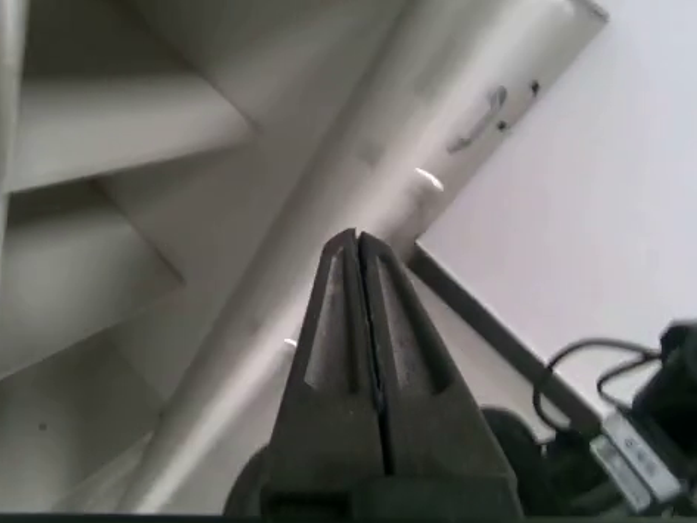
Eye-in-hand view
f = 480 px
the spot at pixel (588,264) / the spot at pixel (632,262) distance (centimetres): 8.3
the spot at pixel (599,59) depth estimate (centimetres): 96.5
the spot at pixel (632,262) z distance from camera (centimetres): 103.9
the spot at pixel (8,478) distance to camera (centimetres): 57.1
